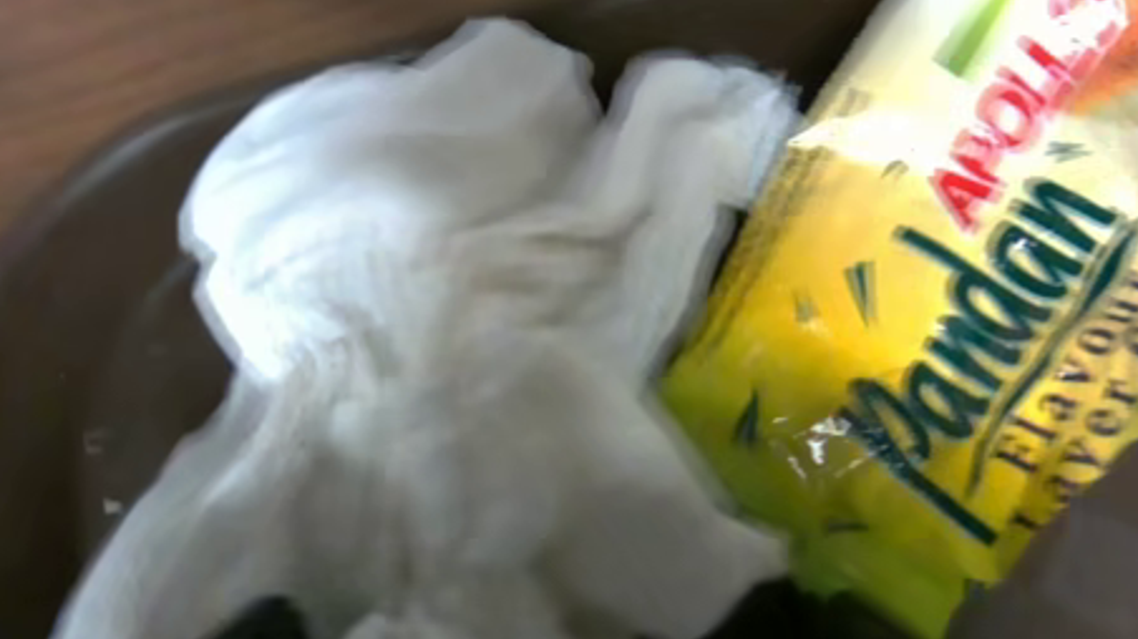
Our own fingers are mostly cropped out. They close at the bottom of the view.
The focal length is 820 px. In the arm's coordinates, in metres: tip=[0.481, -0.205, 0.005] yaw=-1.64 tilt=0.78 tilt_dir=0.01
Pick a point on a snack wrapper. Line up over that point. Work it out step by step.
Snack wrapper: at (1000, 272)
Where the gripper would land: (544, 637)
Offset right in the image ≈ 0.052 m
Offset up in the image ≈ 0.040 m
Image right, in the arm's axes = (cos(yaw), sin(yaw)) = (cos(-1.64), sin(-1.64)) = (-0.069, -0.998)
Image up, in the arm's axes = (-sin(yaw), cos(yaw)) = (0.998, -0.069)
Move = offset right * image right + offset up * image up = 0.052 * (-0.069, -0.998) + 0.040 * (0.998, -0.069) = (0.036, -0.055) m
Target = tip + move = (0.481, -0.205) + (0.036, -0.055) = (0.517, -0.260) m
Distance to move = sqrt(0.036^2 + (-0.055)^2) = 0.066 m
Lined up before the move (within 0.02 m)? 0.066 >= 0.02, so no
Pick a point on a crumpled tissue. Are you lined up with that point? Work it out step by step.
Crumpled tissue: at (474, 398)
Where the gripper would land: (544, 637)
Offset right in the image ≈ -0.007 m
Offset up in the image ≈ 0.024 m
Image right, in the arm's axes = (cos(yaw), sin(yaw)) = (cos(-1.64), sin(-1.64)) = (-0.069, -0.998)
Image up, in the arm's axes = (-sin(yaw), cos(yaw)) = (0.998, -0.069)
Move = offset right * image right + offset up * image up = -0.007 * (-0.069, -0.998) + 0.024 * (0.998, -0.069) = (0.024, 0.005) m
Target = tip + move = (0.481, -0.205) + (0.024, 0.005) = (0.505, -0.200) m
Distance to move = sqrt(0.024^2 + 0.005^2) = 0.025 m
Lined up (within 0.02 m)? 0.025 >= 0.02, so no
